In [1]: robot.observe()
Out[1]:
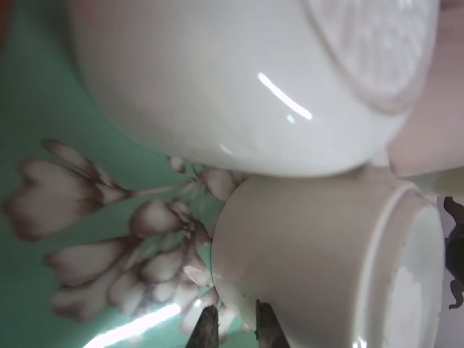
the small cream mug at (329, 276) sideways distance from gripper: Right by 30 millimeters
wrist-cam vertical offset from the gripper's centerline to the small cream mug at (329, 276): Up by 27 millimeters
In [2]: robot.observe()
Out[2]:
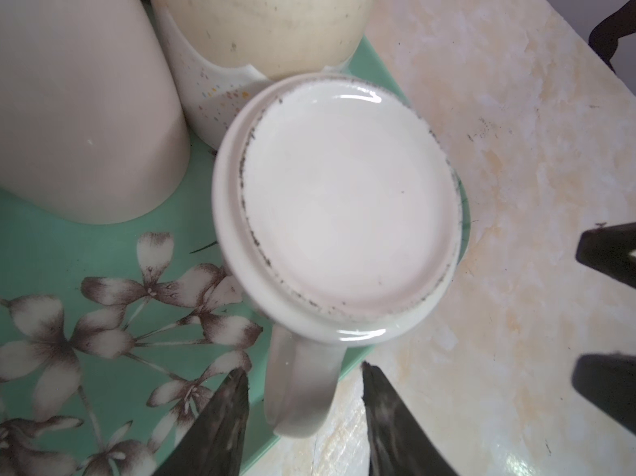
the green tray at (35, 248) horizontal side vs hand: Left
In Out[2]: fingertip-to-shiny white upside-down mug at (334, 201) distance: 62 millimeters
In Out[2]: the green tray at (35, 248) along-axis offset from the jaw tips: 48 millimeters
